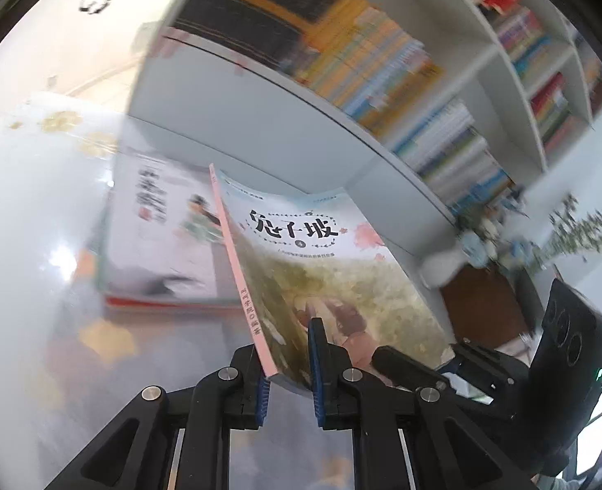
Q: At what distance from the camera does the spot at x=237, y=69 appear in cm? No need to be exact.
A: 34 cm
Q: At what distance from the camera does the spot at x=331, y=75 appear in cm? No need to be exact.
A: 39 cm
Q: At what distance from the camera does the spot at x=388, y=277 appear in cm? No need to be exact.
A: 20 cm
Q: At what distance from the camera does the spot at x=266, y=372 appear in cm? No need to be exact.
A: 8 cm
